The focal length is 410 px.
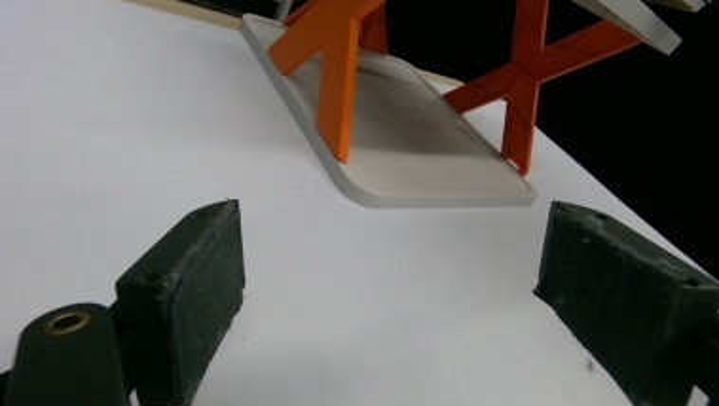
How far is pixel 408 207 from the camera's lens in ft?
0.966

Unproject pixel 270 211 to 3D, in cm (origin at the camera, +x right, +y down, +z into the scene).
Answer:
(-4.9, 0.5, 22.6)

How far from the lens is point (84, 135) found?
202 millimetres

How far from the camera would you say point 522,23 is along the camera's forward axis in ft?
1.377

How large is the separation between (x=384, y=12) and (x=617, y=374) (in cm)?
47.3

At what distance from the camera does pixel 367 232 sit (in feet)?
0.828

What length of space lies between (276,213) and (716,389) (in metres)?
0.192

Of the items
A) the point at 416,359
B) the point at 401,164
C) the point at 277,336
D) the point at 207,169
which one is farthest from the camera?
the point at 401,164

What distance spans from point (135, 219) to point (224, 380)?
0.083 m

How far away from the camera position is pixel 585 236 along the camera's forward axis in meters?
0.088

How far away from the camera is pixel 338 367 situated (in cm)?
17.4

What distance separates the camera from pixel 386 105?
1.317ft

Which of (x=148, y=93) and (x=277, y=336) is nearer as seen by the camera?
(x=277, y=336)

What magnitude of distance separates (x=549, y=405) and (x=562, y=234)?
0.165 meters

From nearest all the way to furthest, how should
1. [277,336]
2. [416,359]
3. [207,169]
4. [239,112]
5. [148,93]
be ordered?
[277,336] < [416,359] < [207,169] < [148,93] < [239,112]

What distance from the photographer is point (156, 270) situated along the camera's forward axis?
0.066m

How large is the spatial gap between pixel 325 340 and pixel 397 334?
1.59 inches

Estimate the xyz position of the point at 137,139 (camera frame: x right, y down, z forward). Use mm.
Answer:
(-119, -34, 218)

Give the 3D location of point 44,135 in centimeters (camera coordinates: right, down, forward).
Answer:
(-14.8, -3.2, 19.1)

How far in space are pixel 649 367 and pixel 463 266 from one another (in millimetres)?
201

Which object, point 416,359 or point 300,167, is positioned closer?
point 416,359

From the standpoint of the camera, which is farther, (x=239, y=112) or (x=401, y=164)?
(x=401, y=164)

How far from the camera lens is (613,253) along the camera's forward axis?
3.19 inches
